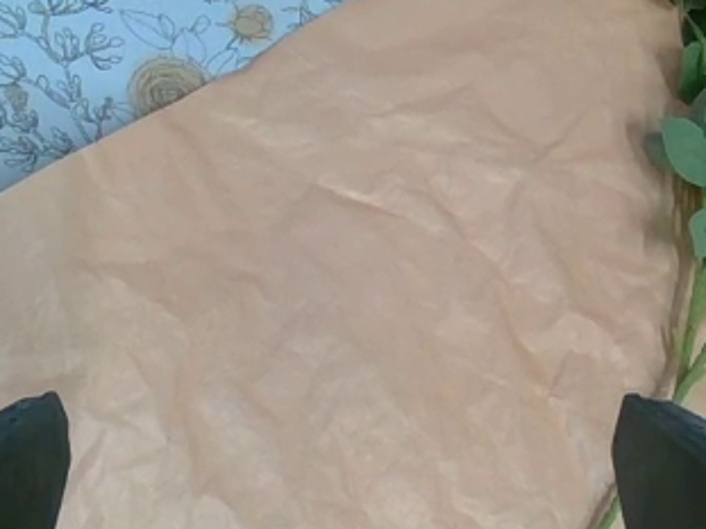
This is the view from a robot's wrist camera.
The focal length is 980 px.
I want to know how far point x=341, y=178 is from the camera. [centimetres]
In camera coordinates, point x=341, y=178 has a depth of 43.7 cm.
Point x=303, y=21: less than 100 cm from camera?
Yep
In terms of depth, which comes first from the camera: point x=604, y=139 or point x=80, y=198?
Point x=604, y=139 and point x=80, y=198 differ in depth, and the closer of them is point x=80, y=198.
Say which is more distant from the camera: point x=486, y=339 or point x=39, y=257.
Seen from the camera, of point x=486, y=339 and point x=39, y=257 the further one is point x=486, y=339.
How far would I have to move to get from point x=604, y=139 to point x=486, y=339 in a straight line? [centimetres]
Taking depth into account, point x=604, y=139 and point x=486, y=339 are 13.6 cm apart.
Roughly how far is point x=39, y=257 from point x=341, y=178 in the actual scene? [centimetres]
Point x=341, y=178 lies at a distance from point x=39, y=257 of about 14.3 cm.
